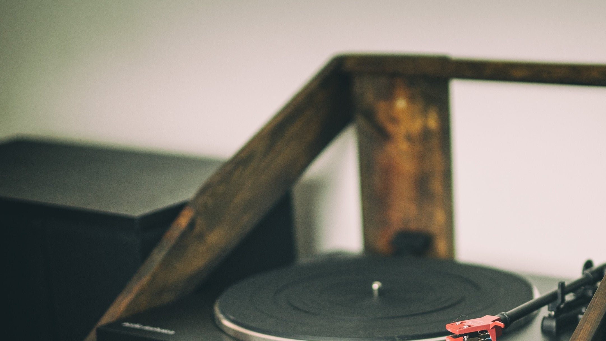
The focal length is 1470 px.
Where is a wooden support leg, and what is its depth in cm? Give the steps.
Location: (405, 160)
Edges: (397, 76), (430, 255)
Size in pixels = √((430 - 397)² + (255 - 76)²) = 182 px
Physical size ≈ 19.1 cm
Depth = focal length × physical size / size in pixels = 1470 × 19.1 / 182 = 154.3 cm
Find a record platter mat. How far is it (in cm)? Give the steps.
Location: (365, 303)
Edges: (216, 315), (534, 290)
Size in pixels = √((534 - 216)² + (315 - 290)²) = 319 px
Physical size ≈ 28.3 cm
Depth = focal length × physical size / size in pixels = 1470 × 28.3 / 319 = 130.4 cm
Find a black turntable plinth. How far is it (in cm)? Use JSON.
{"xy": [357, 339], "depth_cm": 120.5}
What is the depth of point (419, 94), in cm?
150.6
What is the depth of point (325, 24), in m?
1.551
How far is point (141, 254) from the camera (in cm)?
138.3
